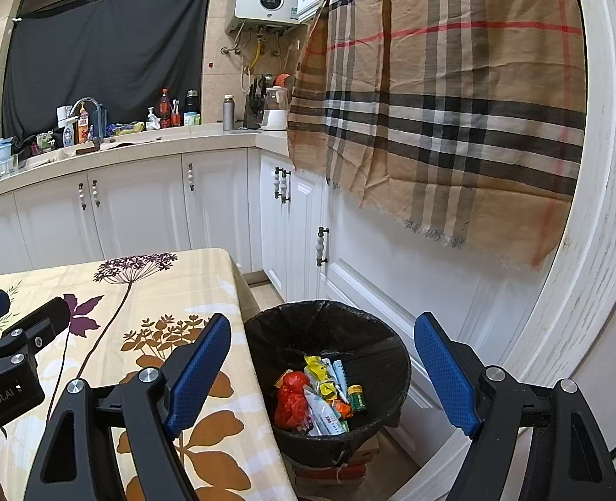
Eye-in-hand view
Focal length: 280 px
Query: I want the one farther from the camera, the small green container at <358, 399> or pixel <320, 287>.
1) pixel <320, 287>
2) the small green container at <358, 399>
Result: 1
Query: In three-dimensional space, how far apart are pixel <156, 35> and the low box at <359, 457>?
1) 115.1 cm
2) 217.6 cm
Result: 2
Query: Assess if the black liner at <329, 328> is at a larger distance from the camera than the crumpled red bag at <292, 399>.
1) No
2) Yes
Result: 2
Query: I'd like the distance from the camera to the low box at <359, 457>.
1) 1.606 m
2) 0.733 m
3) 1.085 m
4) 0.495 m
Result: 4
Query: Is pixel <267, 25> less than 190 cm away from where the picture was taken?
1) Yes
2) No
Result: 1
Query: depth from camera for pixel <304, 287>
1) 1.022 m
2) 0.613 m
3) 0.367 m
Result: 1
